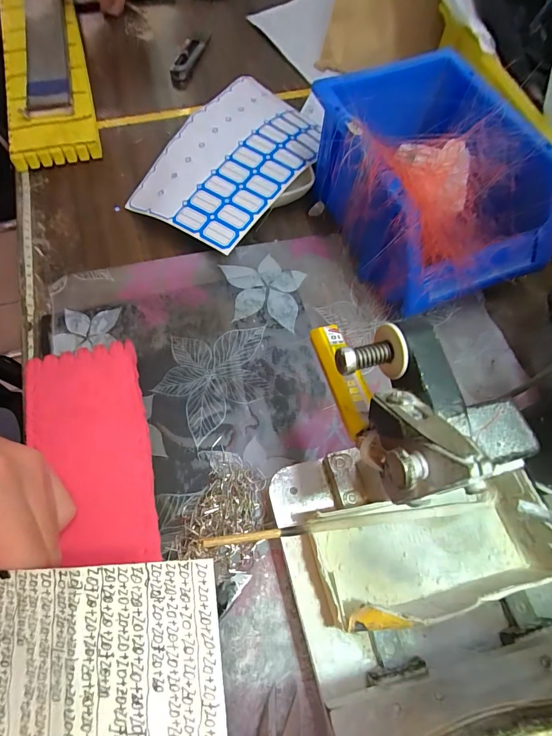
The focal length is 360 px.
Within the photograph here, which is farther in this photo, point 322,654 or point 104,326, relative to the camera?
point 104,326

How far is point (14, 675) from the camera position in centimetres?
11.1

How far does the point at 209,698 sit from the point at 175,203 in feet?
1.062

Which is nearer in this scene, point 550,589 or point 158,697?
point 158,697

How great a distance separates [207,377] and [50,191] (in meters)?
0.249

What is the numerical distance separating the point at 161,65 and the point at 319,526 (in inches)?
19.91

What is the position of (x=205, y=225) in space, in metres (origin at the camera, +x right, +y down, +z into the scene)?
(-0.058, -0.112, 0.301)

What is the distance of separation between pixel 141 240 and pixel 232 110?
150 millimetres

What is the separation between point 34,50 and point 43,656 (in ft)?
1.851

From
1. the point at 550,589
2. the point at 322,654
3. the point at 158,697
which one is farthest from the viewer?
the point at 550,589

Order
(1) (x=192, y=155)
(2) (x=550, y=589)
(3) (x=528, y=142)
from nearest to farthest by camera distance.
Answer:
(2) (x=550, y=589), (3) (x=528, y=142), (1) (x=192, y=155)

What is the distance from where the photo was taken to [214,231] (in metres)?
0.299

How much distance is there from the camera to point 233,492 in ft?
0.713

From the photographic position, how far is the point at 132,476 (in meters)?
0.211

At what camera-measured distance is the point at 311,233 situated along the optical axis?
1.105ft

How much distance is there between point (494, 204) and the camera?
27.5cm

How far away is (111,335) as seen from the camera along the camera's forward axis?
27.1cm

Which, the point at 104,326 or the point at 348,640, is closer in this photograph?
the point at 348,640

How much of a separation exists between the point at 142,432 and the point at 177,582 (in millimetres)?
126

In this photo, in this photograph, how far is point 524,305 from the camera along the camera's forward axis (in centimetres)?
30.5

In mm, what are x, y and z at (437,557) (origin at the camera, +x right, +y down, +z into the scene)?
(86, 103, 192)

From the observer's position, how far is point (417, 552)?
0.633 feet

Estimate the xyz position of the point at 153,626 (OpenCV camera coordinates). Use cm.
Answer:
(-4.2, 8.7, 11.1)
